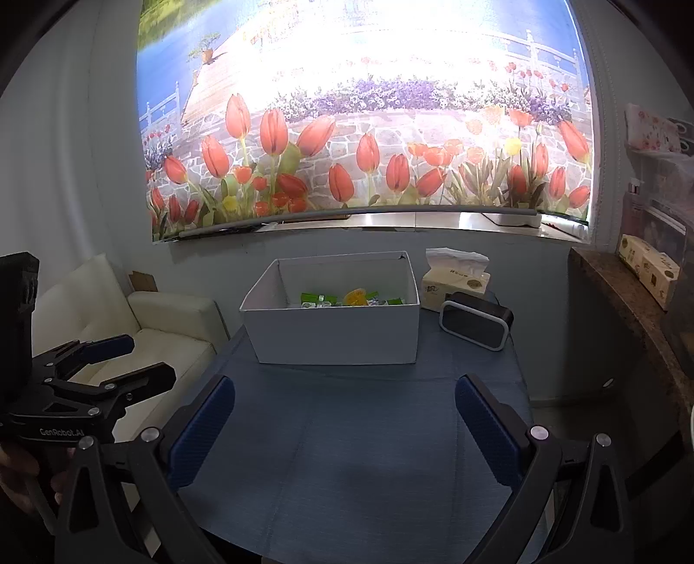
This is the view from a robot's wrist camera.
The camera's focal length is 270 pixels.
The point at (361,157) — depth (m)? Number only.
0.58
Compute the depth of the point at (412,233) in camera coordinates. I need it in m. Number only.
0.67
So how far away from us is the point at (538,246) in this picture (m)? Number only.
0.57
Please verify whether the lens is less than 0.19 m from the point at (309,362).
No.
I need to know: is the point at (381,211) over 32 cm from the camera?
Yes.
